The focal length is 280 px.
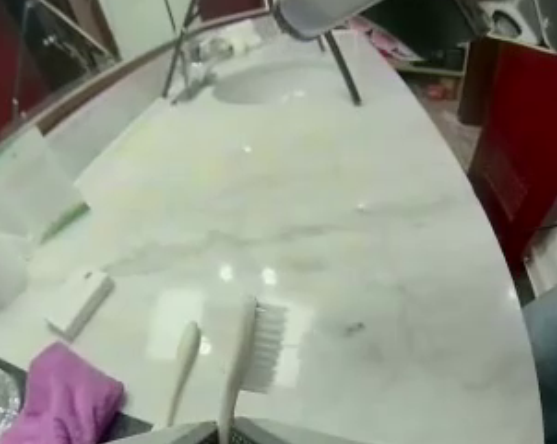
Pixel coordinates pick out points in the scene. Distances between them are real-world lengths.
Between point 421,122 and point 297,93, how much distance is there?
26.2 cm

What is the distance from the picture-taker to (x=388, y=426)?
14.1 cm

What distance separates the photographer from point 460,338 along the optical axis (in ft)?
0.595

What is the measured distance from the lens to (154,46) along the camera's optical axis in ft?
2.228

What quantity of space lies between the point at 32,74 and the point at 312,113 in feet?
6.520

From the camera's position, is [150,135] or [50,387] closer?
[50,387]

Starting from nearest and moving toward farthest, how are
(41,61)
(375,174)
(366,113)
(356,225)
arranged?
(356,225) → (375,174) → (366,113) → (41,61)

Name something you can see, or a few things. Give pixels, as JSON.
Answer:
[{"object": "white toothbrush", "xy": [237, 360]}]

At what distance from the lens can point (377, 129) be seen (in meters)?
0.423

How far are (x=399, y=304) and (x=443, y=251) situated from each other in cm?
7.6

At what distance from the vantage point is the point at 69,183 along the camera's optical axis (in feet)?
1.072

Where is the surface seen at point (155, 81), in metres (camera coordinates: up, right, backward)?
(0.392, -0.309, -0.685)

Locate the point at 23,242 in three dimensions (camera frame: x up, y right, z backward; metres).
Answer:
(-0.012, -0.348, -0.285)

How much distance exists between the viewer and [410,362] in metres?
0.172

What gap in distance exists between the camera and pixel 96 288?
22.2cm

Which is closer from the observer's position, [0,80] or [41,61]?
[0,80]

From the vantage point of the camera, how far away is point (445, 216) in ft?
0.906

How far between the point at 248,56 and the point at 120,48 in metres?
0.826
